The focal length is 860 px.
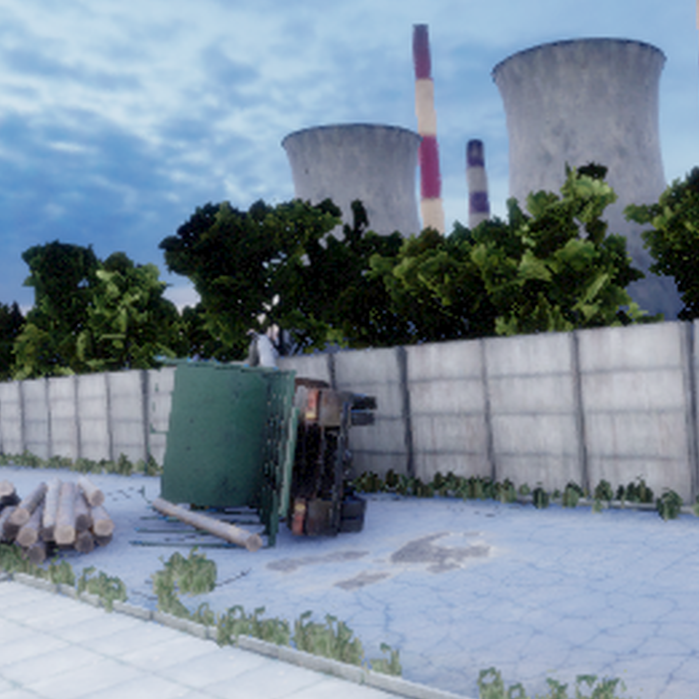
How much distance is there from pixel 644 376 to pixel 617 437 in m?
1.53

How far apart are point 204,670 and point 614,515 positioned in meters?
9.07

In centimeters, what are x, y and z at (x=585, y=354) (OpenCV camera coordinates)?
(528, 14, 1837)

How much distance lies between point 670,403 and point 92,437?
27.0m

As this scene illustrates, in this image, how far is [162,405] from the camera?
3356cm

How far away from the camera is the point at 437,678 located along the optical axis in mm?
8965

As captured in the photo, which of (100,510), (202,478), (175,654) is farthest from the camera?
(202,478)

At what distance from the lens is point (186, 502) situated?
2176 cm

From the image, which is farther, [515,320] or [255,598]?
[515,320]

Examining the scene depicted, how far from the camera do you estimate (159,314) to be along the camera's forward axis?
4464cm

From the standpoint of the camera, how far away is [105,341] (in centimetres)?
3961

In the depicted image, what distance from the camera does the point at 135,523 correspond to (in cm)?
2158

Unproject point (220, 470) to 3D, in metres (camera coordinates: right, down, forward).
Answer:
(-2.88, 2.93, 21.89)

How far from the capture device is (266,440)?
2114 cm

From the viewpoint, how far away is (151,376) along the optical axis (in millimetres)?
34216

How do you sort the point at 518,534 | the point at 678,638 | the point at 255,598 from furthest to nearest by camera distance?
the point at 518,534 → the point at 255,598 → the point at 678,638

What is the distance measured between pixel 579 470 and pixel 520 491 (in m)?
1.53

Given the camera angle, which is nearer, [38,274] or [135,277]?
[135,277]

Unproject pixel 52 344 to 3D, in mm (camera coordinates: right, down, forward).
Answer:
(-13879, -265, 45563)

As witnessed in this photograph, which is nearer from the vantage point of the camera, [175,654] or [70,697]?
[70,697]

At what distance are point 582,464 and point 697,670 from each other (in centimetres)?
1048

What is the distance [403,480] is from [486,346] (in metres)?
4.08

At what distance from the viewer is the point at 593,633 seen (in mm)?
9674
